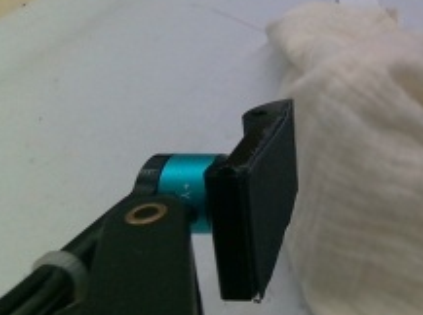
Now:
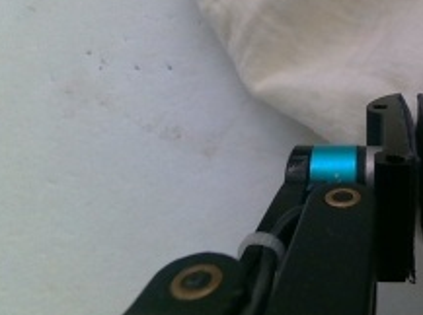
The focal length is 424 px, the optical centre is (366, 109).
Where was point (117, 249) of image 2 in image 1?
out of view
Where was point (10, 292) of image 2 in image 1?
out of view
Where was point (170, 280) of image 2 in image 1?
on the gripper
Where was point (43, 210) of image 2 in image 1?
out of view
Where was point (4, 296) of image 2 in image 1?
out of view
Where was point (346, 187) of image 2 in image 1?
on the gripper
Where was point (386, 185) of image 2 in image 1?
on the gripper
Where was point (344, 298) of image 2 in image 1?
on the gripper
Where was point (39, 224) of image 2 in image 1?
out of view
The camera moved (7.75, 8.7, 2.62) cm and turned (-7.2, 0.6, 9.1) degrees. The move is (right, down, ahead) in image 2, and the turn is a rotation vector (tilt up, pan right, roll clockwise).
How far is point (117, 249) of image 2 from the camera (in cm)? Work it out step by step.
Same point in image 1: out of view, so can't triangulate
Estimated depth ≈ 13.3 cm
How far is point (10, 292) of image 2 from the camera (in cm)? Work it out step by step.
Same point in image 1: out of view, so can't triangulate
Estimated depth ≈ 12.8 cm
